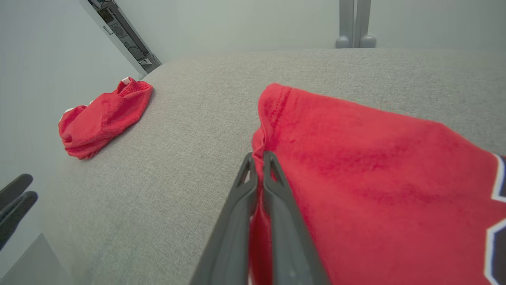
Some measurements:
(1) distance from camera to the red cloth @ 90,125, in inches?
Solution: It's about 13.7 inches away.
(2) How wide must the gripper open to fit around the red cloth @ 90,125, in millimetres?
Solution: About 79 millimetres.
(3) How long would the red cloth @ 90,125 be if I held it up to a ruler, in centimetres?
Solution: Probably 18.8 centimetres.
